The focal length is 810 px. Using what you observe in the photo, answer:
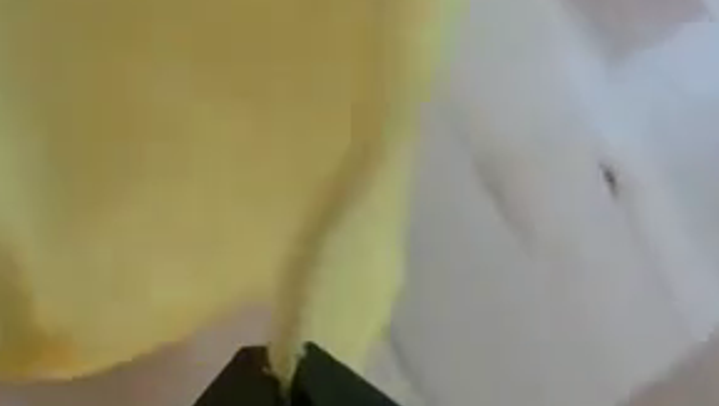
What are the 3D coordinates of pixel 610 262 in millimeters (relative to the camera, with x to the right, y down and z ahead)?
(62, 15, 219)

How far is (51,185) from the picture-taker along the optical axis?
161 mm

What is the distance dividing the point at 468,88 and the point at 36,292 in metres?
0.119

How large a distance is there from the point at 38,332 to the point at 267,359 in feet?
0.264

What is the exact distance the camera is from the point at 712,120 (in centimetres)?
24.0

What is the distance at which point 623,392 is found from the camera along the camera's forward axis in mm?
212

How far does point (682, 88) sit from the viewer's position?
23.9cm

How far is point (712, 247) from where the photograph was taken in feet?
0.760

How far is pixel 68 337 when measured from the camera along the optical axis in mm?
159

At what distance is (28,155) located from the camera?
0.525 ft

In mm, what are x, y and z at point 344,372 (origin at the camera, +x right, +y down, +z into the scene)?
(-2, 20, 95)

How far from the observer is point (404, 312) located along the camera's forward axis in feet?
0.638

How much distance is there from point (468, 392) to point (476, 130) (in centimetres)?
6.4

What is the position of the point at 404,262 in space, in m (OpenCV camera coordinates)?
(0.010, 0.014, 0.197)

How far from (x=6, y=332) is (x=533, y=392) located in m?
0.124

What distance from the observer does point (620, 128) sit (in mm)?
229
